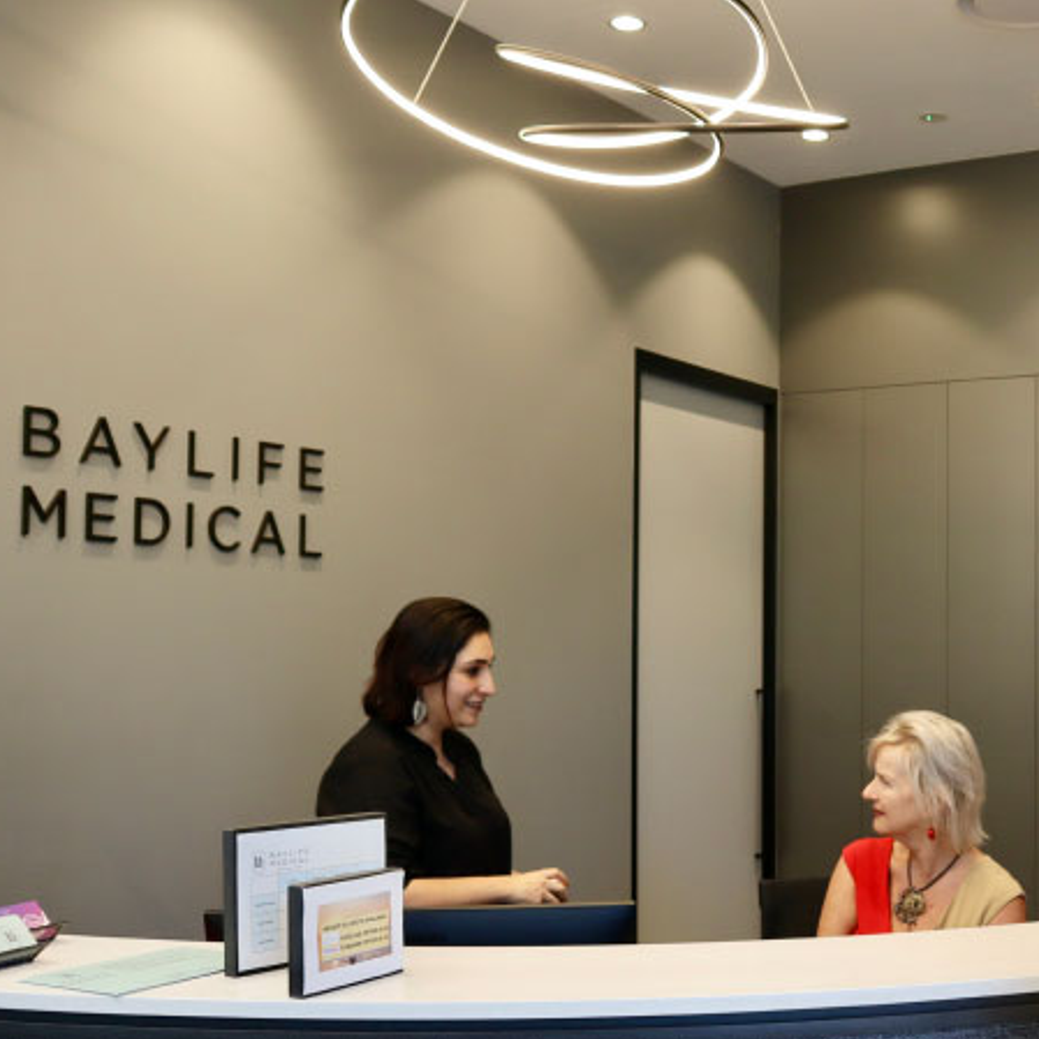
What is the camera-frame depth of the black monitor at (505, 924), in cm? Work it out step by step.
Edges: (403, 927), (636, 924)
Real size parallel to the image plane ≈ 38.2 cm
Apparent size = sqrt((636 - 403)^2 + (927 - 924)^2) = 233 px
Focal length ≈ 1500 px
Distance from the camera = focal length * real size / apparent size = 1500 * 38.2 / 233 = 245.9 cm
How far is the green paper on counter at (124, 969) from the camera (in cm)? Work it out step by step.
Edges: (32, 985), (220, 948)
Real size parallel to the image plane ≈ 26.7 cm
Apparent size = sqrt((220 - 32)^2 + (985 - 948)^2) = 192 px
Distance from the camera = focal length * real size / apparent size = 1500 * 26.7 / 192 = 208.6 cm
